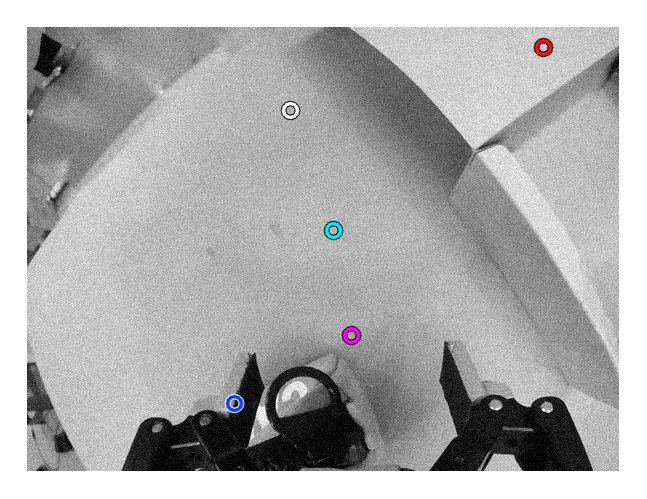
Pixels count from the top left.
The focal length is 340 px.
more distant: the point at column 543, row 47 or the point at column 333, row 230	The point at column 333, row 230.
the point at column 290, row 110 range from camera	275 mm.
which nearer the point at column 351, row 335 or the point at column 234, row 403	The point at column 234, row 403.
